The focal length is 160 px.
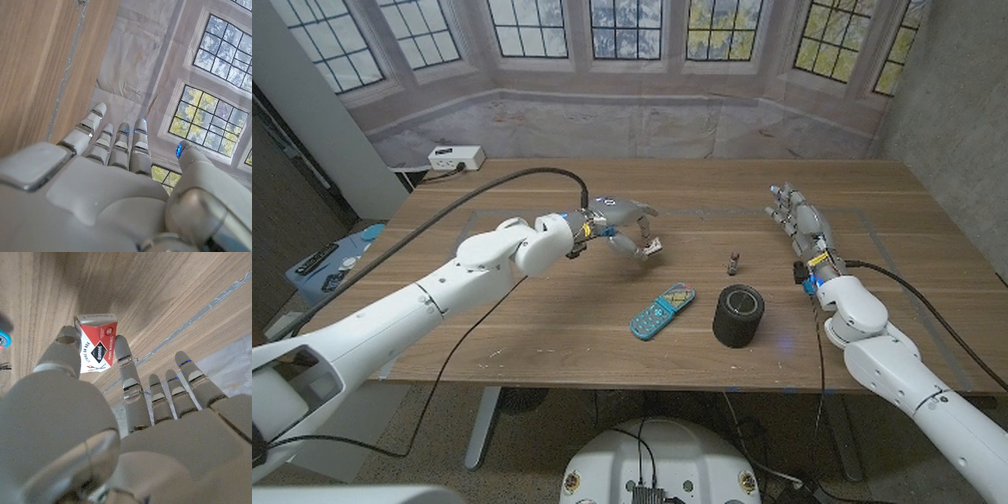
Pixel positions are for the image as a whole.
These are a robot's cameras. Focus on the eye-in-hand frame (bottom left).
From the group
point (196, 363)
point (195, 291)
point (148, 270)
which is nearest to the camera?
point (148, 270)

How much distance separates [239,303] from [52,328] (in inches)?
11.94

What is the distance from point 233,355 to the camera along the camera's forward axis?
43.8cm

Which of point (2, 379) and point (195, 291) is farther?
point (2, 379)

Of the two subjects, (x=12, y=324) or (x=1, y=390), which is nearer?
(x=12, y=324)

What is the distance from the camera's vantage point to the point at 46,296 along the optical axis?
167 millimetres

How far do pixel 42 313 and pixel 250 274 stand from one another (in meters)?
0.27

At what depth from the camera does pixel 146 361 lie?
0.41 metres

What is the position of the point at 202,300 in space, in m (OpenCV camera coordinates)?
(0.117, -0.108, 0.229)

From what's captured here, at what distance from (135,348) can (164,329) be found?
6.8cm

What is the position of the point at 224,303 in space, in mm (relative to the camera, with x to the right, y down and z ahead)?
(164, -114, 247)

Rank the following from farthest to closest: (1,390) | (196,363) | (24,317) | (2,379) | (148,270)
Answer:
(196,363), (1,390), (2,379), (24,317), (148,270)

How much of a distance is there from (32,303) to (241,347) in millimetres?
498

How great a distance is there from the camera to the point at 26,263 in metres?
0.14

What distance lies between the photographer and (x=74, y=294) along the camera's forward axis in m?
0.17

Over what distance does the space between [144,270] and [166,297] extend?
0.06 meters

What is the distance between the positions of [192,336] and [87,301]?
24.3 cm

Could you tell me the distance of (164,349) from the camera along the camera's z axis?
364 millimetres

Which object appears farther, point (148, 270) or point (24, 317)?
point (24, 317)

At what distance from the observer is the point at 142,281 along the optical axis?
17.3 centimetres

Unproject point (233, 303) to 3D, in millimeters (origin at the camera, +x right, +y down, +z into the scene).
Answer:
(185, -118, 253)

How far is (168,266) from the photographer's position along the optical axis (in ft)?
0.54

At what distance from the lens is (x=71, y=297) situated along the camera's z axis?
0.570 feet
